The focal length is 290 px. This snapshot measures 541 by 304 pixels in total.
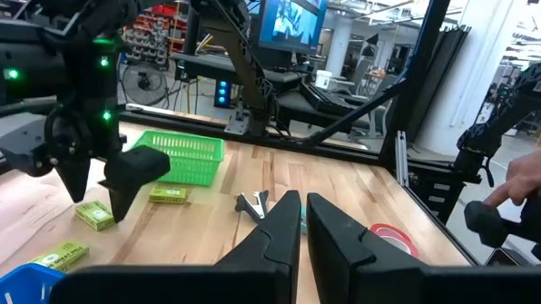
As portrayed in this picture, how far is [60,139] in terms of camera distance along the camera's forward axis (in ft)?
0.94

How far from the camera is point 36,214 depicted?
0.36 metres

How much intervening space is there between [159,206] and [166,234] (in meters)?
0.06

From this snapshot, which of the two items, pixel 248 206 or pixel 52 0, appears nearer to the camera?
pixel 52 0

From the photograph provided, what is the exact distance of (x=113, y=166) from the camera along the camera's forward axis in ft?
1.03

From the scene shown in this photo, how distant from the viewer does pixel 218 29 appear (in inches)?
20.81

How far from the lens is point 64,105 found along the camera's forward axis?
28.9 cm

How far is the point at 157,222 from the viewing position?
385mm

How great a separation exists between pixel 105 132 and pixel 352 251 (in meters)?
0.32

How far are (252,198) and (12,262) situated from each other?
293mm

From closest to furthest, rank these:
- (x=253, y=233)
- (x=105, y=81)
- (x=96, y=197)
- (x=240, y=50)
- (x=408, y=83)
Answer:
(x=253, y=233) < (x=105, y=81) < (x=96, y=197) < (x=240, y=50) < (x=408, y=83)

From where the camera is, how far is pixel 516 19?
309.0 cm

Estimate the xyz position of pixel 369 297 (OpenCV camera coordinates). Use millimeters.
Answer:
(17, 26, 51)

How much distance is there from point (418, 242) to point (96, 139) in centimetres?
46.4

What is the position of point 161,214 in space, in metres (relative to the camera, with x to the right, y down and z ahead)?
(-0.148, 0.085, 0.399)

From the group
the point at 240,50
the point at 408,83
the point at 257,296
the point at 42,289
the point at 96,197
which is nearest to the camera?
the point at 257,296

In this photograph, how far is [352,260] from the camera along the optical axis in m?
0.06

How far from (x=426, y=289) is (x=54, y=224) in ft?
1.41

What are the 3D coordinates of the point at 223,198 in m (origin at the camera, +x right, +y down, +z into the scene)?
(-0.072, 0.071, 0.455)

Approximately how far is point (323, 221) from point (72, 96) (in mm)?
307

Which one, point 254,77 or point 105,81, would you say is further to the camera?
point 254,77

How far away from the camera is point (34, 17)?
10.33 inches

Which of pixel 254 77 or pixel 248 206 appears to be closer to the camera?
pixel 248 206
